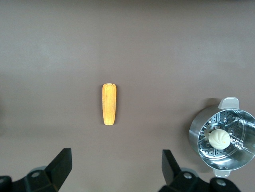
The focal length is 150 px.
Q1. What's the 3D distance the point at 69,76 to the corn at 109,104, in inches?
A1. 7.4 inches

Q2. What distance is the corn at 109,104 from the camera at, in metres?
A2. 0.553 metres

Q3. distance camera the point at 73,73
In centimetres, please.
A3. 57.7 centimetres

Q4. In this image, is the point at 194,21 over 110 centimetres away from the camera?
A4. no

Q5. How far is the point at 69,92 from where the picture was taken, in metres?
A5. 0.588 metres

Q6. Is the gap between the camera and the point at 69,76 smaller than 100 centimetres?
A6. yes

